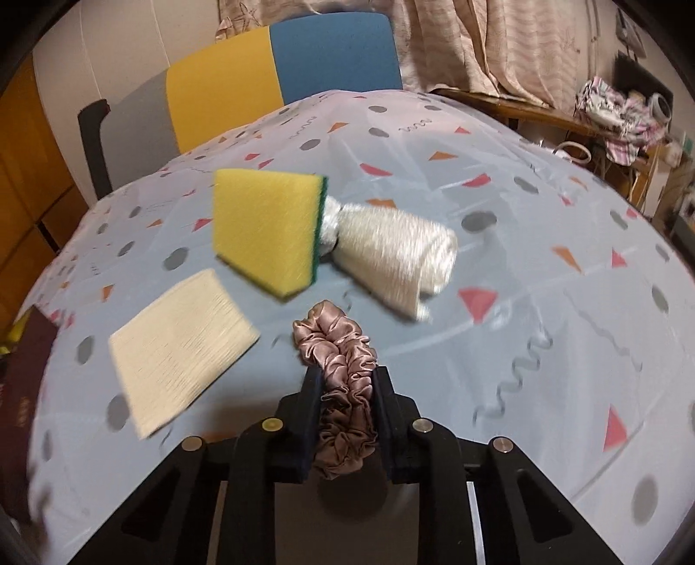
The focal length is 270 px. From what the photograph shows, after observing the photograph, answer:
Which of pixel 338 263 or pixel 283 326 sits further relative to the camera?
pixel 338 263

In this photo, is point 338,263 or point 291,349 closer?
point 291,349

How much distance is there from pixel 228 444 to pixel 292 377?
0.214 ft

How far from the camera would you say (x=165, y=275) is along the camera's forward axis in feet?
0.699

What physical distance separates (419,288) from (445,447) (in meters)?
0.082

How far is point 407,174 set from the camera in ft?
0.811

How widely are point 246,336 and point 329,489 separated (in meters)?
0.095

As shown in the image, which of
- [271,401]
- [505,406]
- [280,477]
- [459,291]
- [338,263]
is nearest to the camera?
[280,477]

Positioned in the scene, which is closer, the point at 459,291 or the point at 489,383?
the point at 489,383

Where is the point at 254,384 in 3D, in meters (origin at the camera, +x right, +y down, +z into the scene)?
(-0.050, 0.045, 0.138)

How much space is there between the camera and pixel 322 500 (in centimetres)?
9.6

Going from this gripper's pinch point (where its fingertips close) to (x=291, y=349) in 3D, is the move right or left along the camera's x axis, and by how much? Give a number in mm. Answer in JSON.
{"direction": "left", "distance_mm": 32}

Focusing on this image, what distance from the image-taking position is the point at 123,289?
211mm

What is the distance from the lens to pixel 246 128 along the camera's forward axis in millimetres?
592

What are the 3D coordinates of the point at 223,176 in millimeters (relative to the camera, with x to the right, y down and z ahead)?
(-91, -95, 169)

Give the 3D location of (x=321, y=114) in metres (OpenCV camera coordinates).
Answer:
(-0.040, -0.322, 0.373)

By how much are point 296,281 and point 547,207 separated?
0.249 meters

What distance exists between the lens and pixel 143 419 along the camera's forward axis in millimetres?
120

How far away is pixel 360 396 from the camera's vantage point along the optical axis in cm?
10.9

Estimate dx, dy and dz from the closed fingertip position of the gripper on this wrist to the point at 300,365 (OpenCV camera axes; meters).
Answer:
(-0.026, -0.002, 0.013)

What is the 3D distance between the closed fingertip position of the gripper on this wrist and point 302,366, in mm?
27

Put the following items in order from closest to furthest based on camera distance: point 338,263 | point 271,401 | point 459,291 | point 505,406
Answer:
point 505,406 < point 271,401 < point 459,291 < point 338,263

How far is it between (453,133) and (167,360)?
42.3cm

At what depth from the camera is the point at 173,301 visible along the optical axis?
155 mm

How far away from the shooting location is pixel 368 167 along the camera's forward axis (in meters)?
0.259

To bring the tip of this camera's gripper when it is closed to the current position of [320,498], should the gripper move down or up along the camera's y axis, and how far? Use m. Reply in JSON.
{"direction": "down", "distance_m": 0.051}

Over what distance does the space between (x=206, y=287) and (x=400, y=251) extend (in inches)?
4.73
